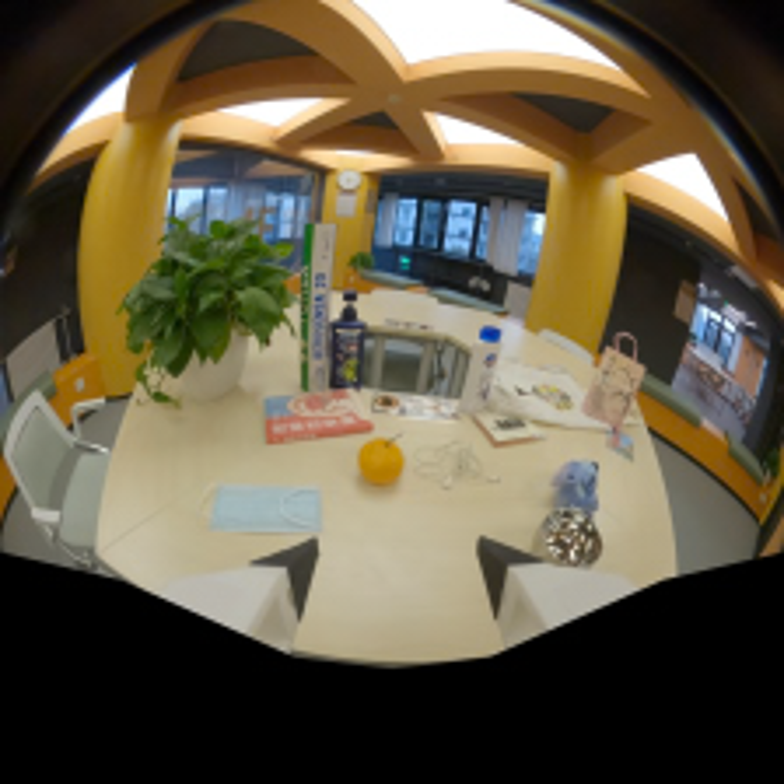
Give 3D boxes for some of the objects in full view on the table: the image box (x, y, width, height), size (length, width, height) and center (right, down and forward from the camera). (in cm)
- orange fruit: [357, 438, 49, 48], [6.0, 5.6, 6.2], [-1.9, 11.9, 47.4] cm

